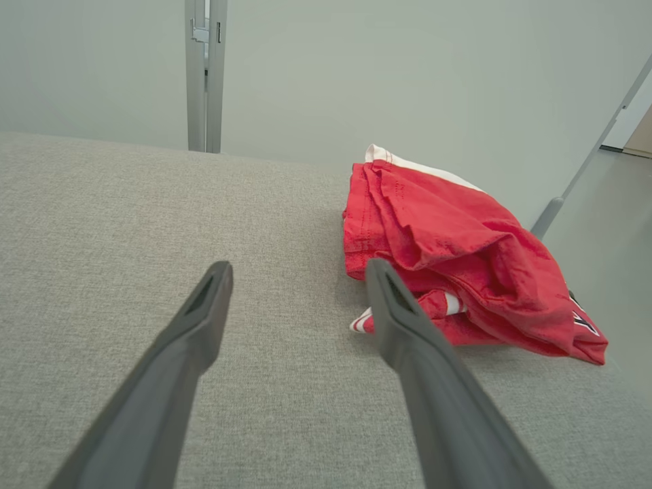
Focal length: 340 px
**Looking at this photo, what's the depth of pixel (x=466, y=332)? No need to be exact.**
roughly 9in

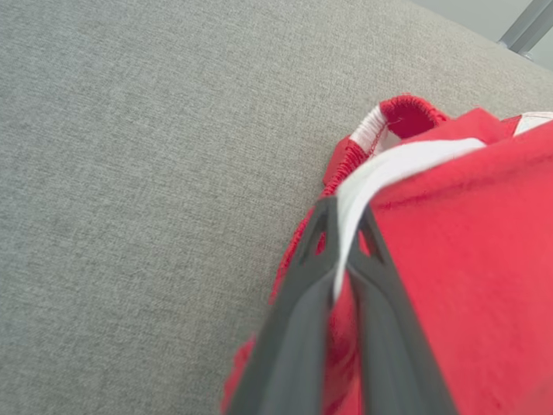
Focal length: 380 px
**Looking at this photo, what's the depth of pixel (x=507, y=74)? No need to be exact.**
roughly 13in

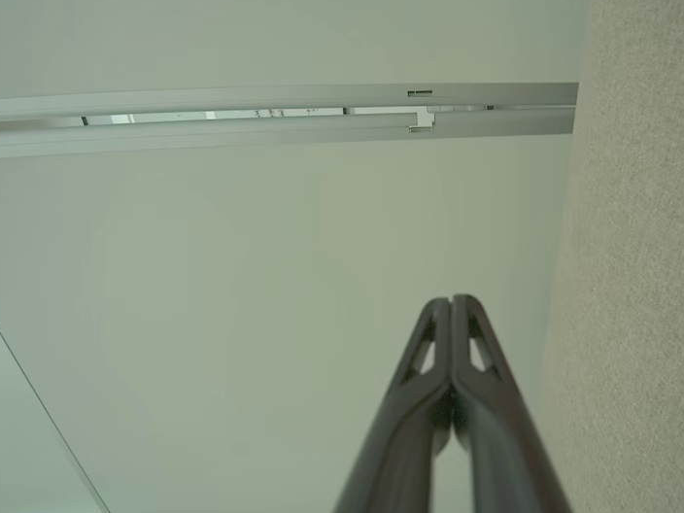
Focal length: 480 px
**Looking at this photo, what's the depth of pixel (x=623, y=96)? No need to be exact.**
roughly 10in

